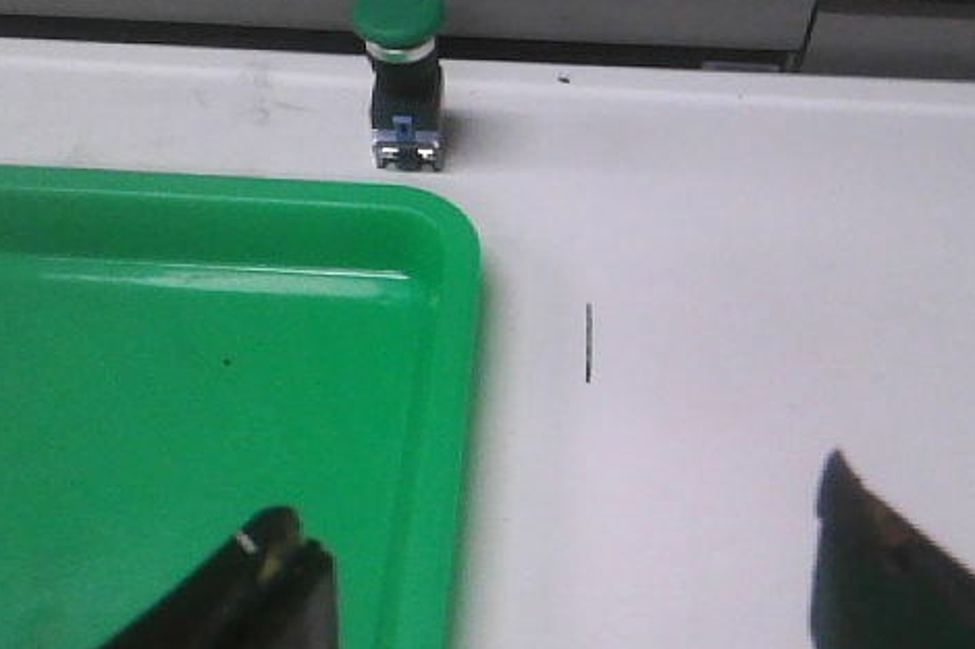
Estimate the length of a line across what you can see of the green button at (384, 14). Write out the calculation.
True size ≈ 3.6 cm
Endpoints: (352, 14), (443, 14)
Apparent size = 443 − 352 = 91 px
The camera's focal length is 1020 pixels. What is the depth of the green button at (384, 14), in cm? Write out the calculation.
Distance from the camera = focal length × true size ÷ apparent size = 1020 × 3.6 ÷ 91 = 40.4 cm
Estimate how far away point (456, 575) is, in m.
0.339
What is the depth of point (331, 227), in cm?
40.4
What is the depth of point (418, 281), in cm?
40.8
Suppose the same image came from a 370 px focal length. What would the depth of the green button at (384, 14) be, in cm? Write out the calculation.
Distance from the camera = focal length × true size ÷ apparent size = 370 × 3.6 ÷ 91 = 14.6 cm
